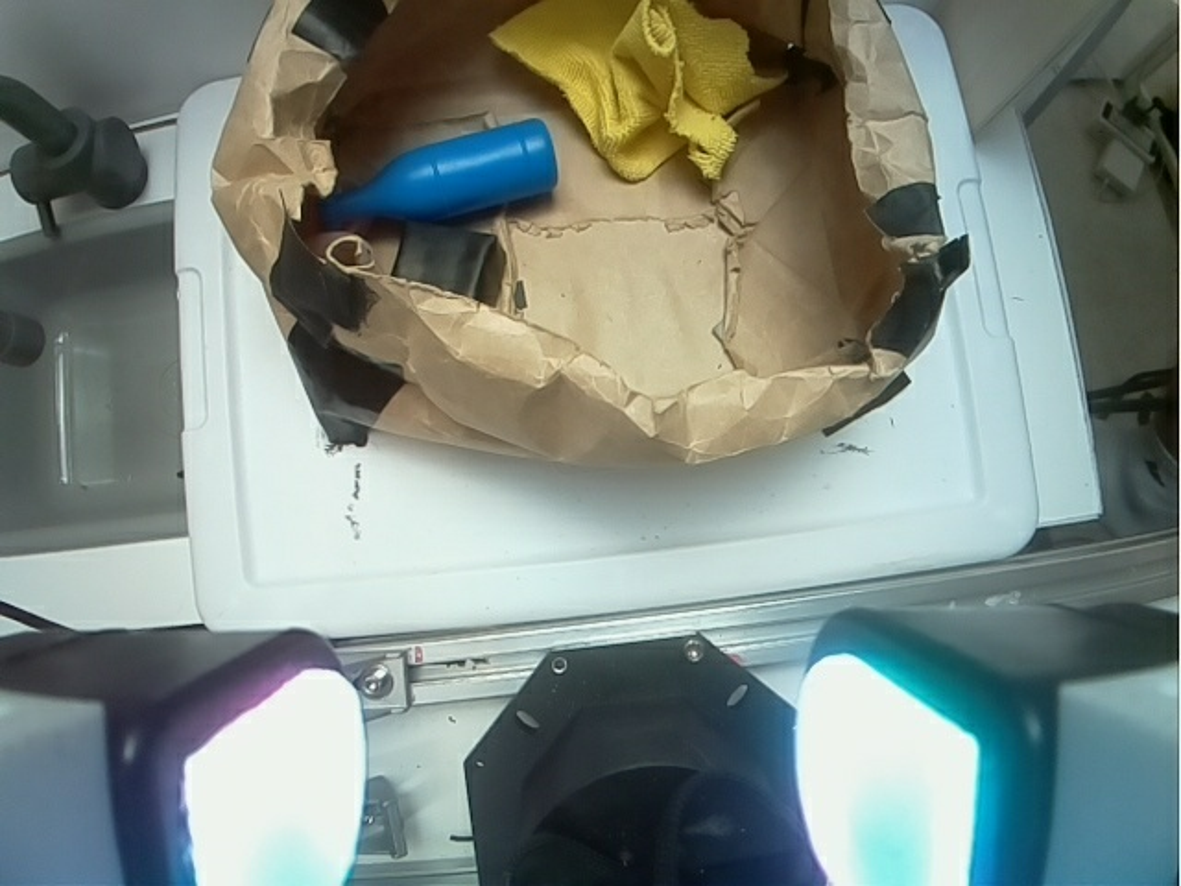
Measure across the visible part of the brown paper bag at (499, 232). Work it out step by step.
Actual span: about 24.1 cm
Edges: (229, 232), (942, 232)
Span in the image = 942 - 229 = 713 px
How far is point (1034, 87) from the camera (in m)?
0.247
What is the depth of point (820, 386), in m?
0.192
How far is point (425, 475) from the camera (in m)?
0.292
